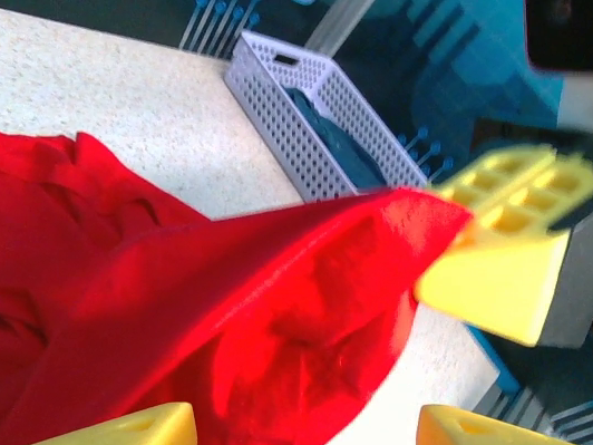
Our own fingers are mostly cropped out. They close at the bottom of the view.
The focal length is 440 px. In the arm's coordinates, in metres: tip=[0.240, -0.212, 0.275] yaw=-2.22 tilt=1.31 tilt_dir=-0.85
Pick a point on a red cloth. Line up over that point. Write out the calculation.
Red cloth: pixel (100, 303)
Where the gripper would land: below the picture
Offset right in the picture: about -0.043 m
Offset up in the picture: about 0.060 m
Picture right, in the arm's axes = (cos(yaw), sin(yaw)) = (cos(-2.22), sin(-2.22)) = (-0.605, -0.797)
Picture up, in the arm's axes = (-sin(yaw), cos(yaw)) = (0.797, -0.605)
Move = offset right * picture right + offset up * picture up = -0.043 * (-0.605, -0.797) + 0.060 * (0.797, -0.605) = (0.074, -0.002) m
New position = tip + move = (0.240, -0.212) + (0.074, -0.002) = (0.314, -0.214) m
Length of the move = sqrt(0.074^2 + (-0.002)^2) = 0.074 m
Lined up to begin with (within 0.02 m)? 0.074 >= 0.02, so no
